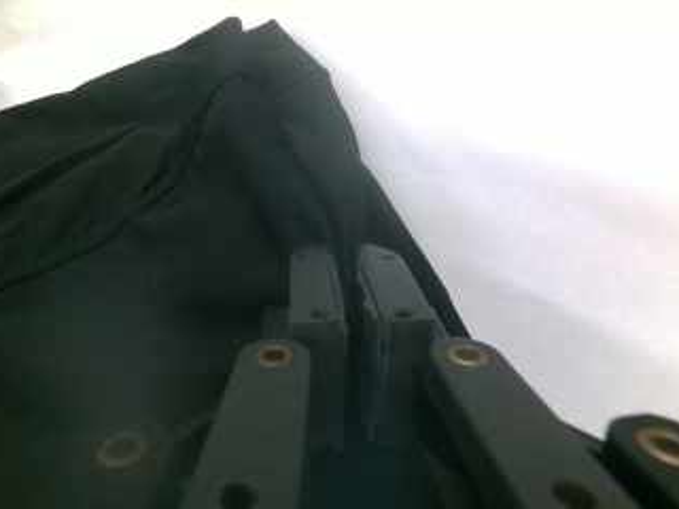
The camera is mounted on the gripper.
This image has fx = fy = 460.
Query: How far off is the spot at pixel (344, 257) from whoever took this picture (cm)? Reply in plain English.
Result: From the viewpoint of this photo, the spot at pixel (344, 257) is 14.3cm away.
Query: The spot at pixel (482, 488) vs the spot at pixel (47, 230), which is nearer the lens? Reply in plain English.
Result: Comparing the spot at pixel (482, 488) with the spot at pixel (47, 230), the nearer to the camera is the spot at pixel (482, 488).
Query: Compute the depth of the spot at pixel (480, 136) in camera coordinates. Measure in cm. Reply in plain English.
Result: The estimated depth of the spot at pixel (480, 136) from the camera is 18.7cm.
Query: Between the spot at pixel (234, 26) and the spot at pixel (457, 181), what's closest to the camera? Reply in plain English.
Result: For the spot at pixel (234, 26) versus the spot at pixel (457, 181), closer to the camera is the spot at pixel (457, 181).
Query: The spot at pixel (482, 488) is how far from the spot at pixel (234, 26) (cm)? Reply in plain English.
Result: Measured point to point, the spot at pixel (234, 26) and the spot at pixel (482, 488) are 22.3cm apart.
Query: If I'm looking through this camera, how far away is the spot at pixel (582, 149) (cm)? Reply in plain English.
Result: The spot at pixel (582, 149) has a depth from the camera of 18.0cm.
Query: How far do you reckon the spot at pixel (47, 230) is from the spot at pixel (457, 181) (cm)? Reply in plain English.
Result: The spot at pixel (457, 181) lies at a distance from the spot at pixel (47, 230) of about 16.2cm.
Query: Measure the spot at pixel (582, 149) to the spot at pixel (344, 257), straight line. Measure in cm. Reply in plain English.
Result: In the real scene, the spot at pixel (582, 149) and the spot at pixel (344, 257) are separated by 10.5cm, point to point.
